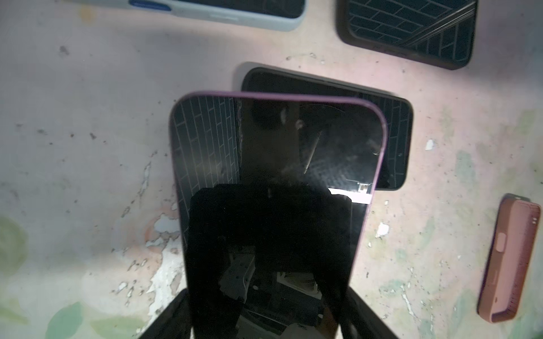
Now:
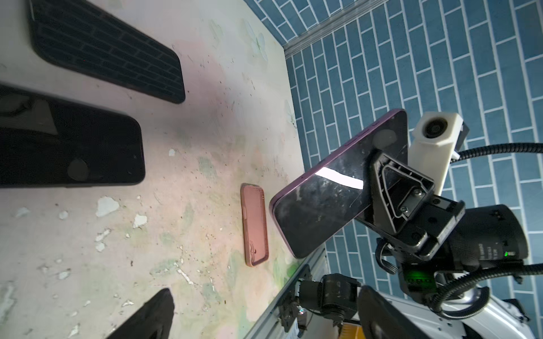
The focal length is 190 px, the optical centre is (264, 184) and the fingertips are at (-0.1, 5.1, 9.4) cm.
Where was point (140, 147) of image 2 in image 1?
[407, 141]
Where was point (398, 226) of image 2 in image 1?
out of view
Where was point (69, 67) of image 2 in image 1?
[362, 43]
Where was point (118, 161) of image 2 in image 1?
[388, 161]
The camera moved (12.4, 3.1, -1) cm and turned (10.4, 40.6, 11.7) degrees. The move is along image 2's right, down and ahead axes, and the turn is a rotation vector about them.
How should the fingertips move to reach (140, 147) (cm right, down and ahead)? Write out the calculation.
Match in image 1: (407, 141)
Lens distortion: small
Corrected for the turn = (407, 141) rotated by (-10.4, -40.6, -11.7) degrees = (246, 172)
Disparity in x = 246 − 140 = 106 px
Pixels from centre = 246 − 264 = -18 px
Depth = (focal length × move right − pixels from centre × move ahead) / disparity = (190 × 12.4 − (-18) × (-1)) / 106 = (2356 − 18) / 106 = 2338 / 106 = 22.1 cm
Right of the camera ≈ -14.4 cm
Down from the camera ≈ -4.1 cm
From the fingertips = (right, down, depth) − fingertips = (-14.4, -4.1, 22.1) − (-0.1, 5.1, 9.4) = (-14.3, -9.2, 12.7) cm
Is that point where the fingertips would close? no
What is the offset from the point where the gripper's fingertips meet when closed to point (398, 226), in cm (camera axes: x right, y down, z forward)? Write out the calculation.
Match in image 1: out of view, so can't triangulate
Estimated depth ≈ 16.7 cm
Right of the camera ≈ 11.8 cm
Down from the camera ≈ 3.4 cm
From the fingertips = (right, down, depth) − fingertips = (11.8, 3.4, 16.7) − (-0.1, 5.1, 9.4) = (11.9, -1.7, 7.3) cm
Is that point where the fingertips would close? no
